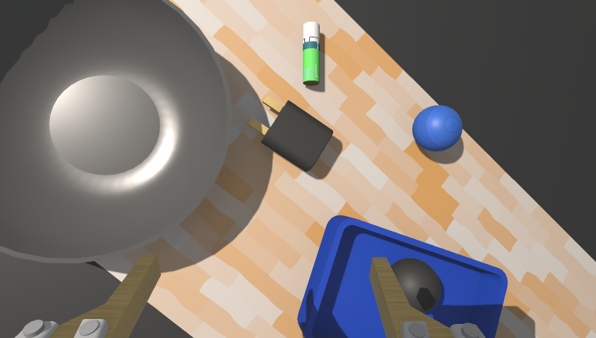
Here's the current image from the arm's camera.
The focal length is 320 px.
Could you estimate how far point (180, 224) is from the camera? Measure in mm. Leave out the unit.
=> 248
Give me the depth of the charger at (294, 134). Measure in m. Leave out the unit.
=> 0.247
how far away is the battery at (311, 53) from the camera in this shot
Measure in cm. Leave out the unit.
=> 26.2
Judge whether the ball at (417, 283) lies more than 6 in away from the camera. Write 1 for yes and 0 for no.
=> 1
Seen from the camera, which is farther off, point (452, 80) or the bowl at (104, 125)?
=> point (452, 80)
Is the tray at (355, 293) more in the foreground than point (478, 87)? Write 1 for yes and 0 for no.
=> 1
